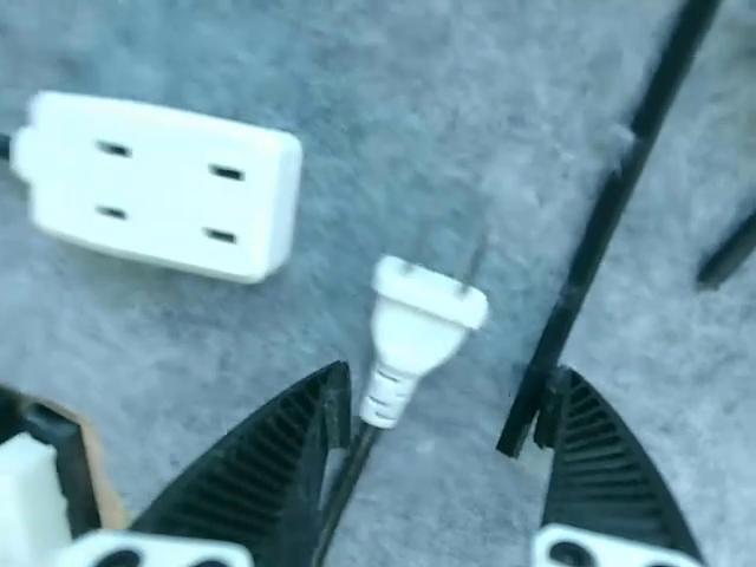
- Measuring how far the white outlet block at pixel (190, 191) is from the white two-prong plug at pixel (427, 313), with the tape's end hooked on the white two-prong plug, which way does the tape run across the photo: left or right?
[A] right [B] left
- B
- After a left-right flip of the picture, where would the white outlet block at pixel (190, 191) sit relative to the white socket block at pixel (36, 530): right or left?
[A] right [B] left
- B
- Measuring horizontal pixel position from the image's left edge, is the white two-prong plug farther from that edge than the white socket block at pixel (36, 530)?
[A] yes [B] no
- A
